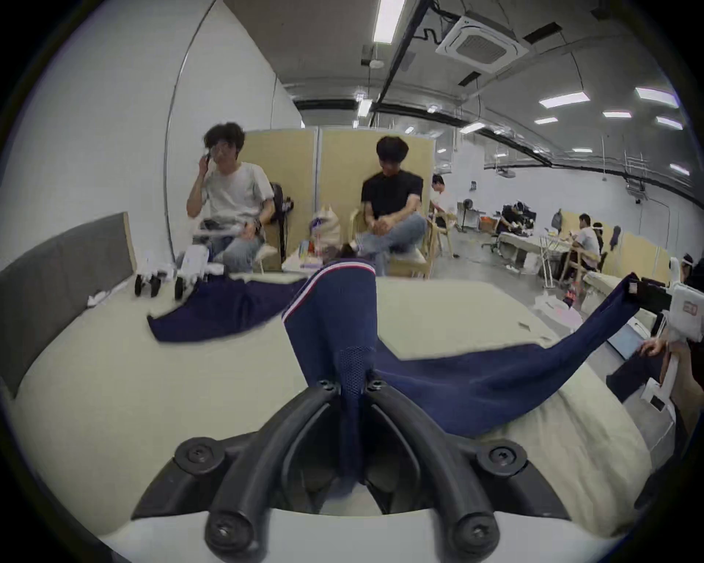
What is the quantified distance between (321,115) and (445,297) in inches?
274.17

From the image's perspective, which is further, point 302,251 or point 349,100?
point 349,100

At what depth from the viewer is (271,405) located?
11.96 inches

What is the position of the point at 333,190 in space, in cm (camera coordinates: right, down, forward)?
(-15.3, -78.2, 165.8)

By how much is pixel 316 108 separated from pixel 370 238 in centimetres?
642.9

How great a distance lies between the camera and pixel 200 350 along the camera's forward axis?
395 millimetres

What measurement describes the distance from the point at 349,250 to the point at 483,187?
796.0cm

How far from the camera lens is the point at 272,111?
8.517 ft

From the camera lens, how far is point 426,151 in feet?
4.813

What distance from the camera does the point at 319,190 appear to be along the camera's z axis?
1.647 m

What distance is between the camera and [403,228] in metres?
1.071

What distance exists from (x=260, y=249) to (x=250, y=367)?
970 mm

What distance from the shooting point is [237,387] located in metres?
0.326

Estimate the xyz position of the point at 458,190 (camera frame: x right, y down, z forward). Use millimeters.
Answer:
(3827, -3326, 6413)

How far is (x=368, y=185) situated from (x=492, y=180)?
25.629 ft

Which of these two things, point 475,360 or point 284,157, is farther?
point 284,157

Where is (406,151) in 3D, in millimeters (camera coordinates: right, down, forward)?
(371, -882, 1201)

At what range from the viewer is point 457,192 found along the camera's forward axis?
644.6 cm

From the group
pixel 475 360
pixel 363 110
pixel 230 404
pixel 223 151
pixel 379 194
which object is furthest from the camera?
pixel 363 110

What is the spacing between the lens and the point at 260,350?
0.429 meters

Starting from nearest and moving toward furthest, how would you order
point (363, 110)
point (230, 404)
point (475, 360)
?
point (230, 404) < point (475, 360) < point (363, 110)

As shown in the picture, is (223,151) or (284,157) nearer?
(223,151)

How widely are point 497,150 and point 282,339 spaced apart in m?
9.394
